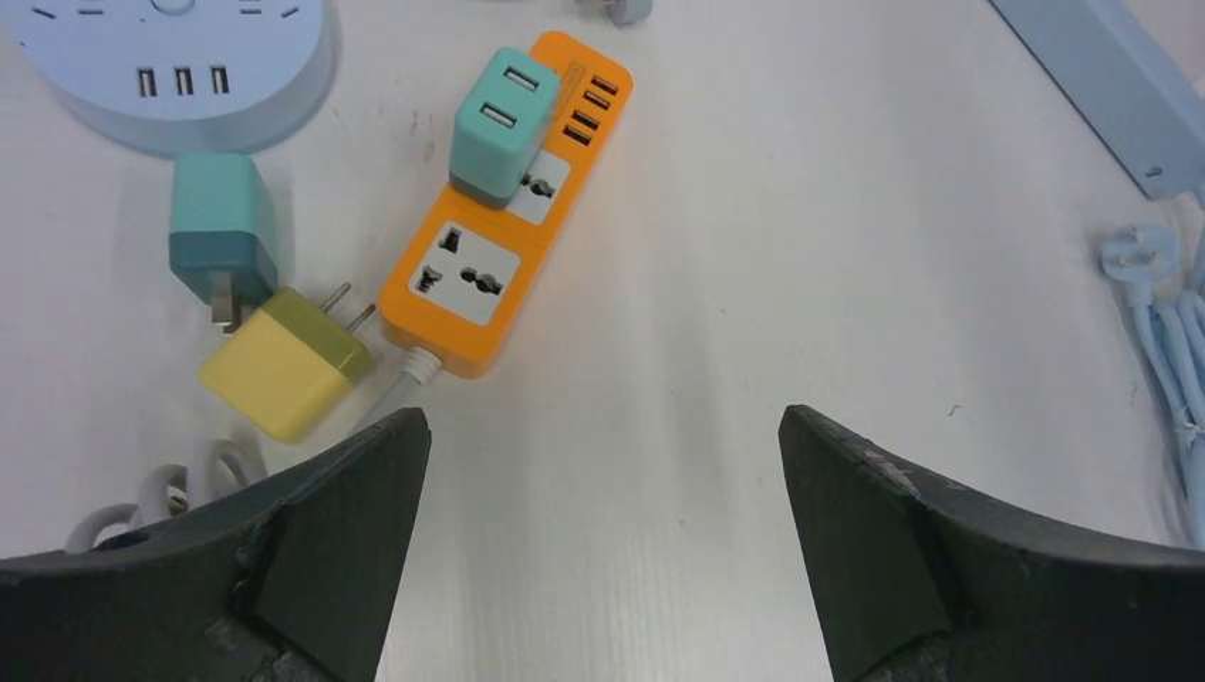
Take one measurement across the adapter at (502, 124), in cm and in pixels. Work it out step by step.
Physical span ≈ 5.4 cm
Opposite edges: (464, 189), (539, 64)
Apparent span = √((539 - 464)² + (189 - 64)²) = 146 px
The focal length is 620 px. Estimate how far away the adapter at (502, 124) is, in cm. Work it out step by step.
Depth = focal length · physical span / apparent span = 620 · 5.4 / 146 = 22.9 cm
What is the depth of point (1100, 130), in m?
0.409
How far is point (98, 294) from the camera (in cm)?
22.9
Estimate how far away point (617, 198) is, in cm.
30.2
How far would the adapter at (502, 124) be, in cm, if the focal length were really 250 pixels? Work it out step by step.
Depth = focal length · physical span / apparent span = 250 · 5.4 / 146 = 9.2 cm
